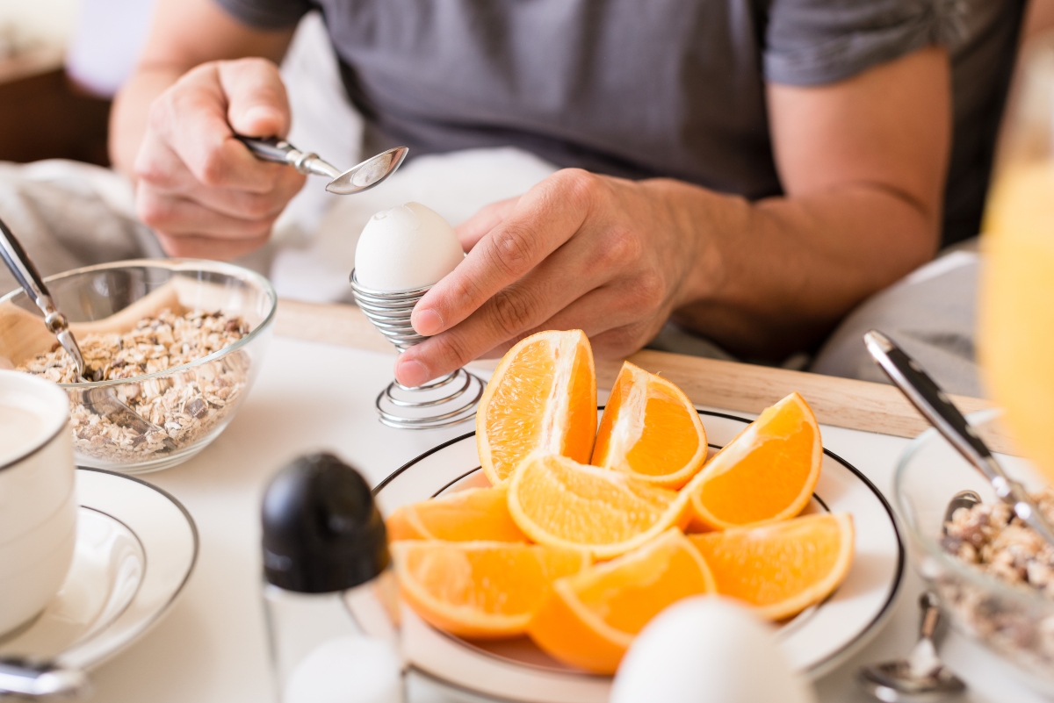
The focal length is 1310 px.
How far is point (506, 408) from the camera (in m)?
0.501
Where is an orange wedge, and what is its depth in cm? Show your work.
Pixel: (480, 582)
Opposite edges: (400, 584), (587, 563)
Apparent size = √((587 - 400)² + (584 - 563)²) = 188 px
True size ≈ 6.0 cm
Distance = focal length × true size / apparent size = 1310 × 6.0 / 188 = 41.8 cm
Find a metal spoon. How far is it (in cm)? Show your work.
Pixel: (326, 168)
Opposite edges: (235, 135), (393, 173)
Apparent size = √((393 - 235)² + (173 - 135)²) = 163 px
True size ≈ 7.3 cm
Distance = focal length × true size / apparent size = 1310 × 7.3 / 163 = 58.7 cm
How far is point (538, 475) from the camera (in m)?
0.450
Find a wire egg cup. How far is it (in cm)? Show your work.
Pixel: (427, 396)
Opposite edges: (353, 269), (446, 426)
Apparent size = √((446 - 353)² + (426 - 269)²) = 182 px
True size ≈ 7.8 cm
Distance = focal length × true size / apparent size = 1310 × 7.8 / 182 = 56.1 cm
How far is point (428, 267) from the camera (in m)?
0.525
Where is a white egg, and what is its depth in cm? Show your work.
Pixel: (406, 249)
Opposite edges: (355, 262), (457, 236)
Apparent size = √((457 - 355)² + (262 - 236)²) = 105 px
True size ≈ 4.2 cm
Distance = focal length × true size / apparent size = 1310 × 4.2 / 105 = 52.4 cm
